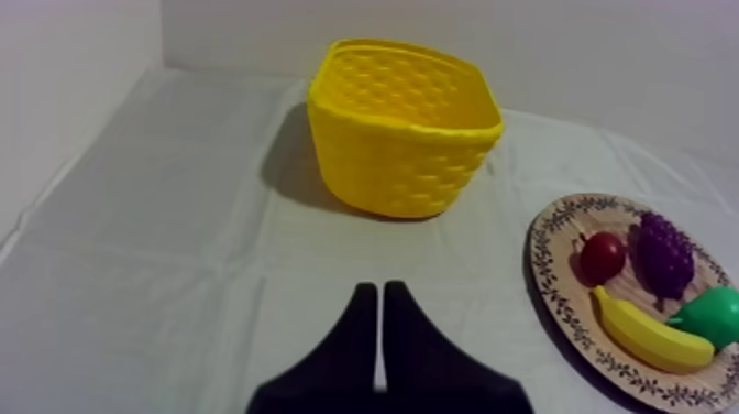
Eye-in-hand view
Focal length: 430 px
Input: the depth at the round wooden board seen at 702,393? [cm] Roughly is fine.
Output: roughly 28 cm
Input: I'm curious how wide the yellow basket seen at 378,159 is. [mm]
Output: roughly 169 mm
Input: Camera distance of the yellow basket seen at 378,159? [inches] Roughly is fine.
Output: roughly 15 in
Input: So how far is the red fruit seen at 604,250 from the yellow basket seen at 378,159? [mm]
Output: roughly 244 mm
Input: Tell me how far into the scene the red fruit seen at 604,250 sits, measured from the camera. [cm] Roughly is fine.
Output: roughly 38 cm
